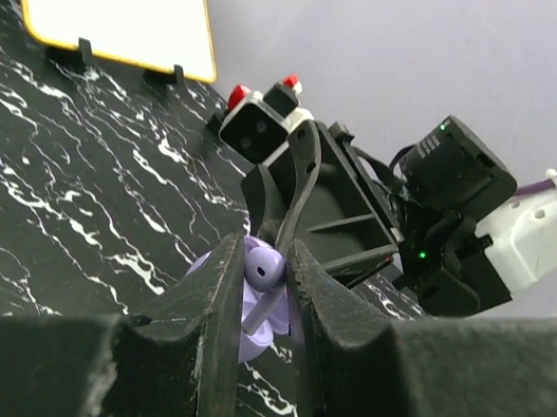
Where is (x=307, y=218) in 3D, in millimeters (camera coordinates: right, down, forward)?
(15, 5, 216)

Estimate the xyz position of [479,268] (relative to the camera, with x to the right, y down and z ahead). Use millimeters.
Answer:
(153, 46, 318)

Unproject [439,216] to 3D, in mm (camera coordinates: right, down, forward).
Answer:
(121, 6, 315)

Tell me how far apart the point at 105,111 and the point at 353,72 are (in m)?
0.386

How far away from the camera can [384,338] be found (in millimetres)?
35

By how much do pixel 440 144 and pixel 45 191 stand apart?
0.312 m

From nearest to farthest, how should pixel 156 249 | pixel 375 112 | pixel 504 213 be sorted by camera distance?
pixel 504 213, pixel 156 249, pixel 375 112

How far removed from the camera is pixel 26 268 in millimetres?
284

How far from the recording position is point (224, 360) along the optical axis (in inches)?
3.65

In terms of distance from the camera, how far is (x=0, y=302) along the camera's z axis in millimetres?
258

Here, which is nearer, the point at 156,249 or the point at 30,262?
the point at 30,262

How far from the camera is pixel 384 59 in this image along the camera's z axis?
2.084ft

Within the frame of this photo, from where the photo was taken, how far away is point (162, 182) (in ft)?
1.460

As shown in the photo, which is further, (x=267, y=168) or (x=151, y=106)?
(x=151, y=106)

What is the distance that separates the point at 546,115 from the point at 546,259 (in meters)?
0.365

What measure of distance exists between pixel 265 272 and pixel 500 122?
0.587 m

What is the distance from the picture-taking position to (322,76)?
67.8cm

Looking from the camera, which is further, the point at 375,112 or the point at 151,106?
the point at 375,112

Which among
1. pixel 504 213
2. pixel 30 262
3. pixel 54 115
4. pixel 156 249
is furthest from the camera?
pixel 54 115

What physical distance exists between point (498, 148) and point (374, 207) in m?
0.460

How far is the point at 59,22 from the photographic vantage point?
452 mm

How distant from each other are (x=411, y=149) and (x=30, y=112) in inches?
13.86

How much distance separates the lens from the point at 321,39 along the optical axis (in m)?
0.661
